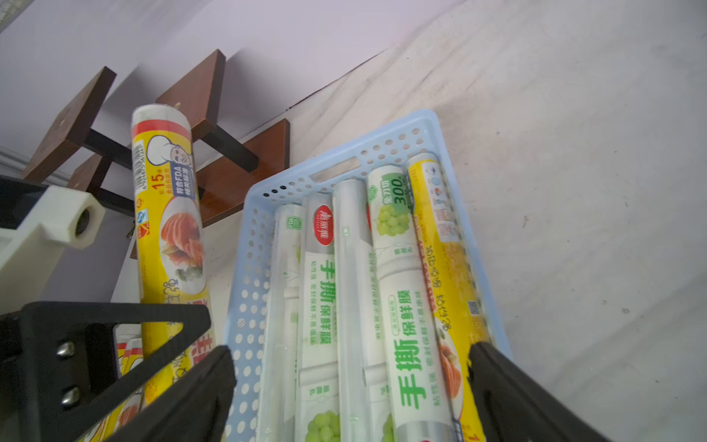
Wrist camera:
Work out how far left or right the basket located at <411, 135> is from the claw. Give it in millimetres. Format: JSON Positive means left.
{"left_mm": -64}
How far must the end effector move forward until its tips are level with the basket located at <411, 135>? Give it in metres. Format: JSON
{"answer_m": 0.212}
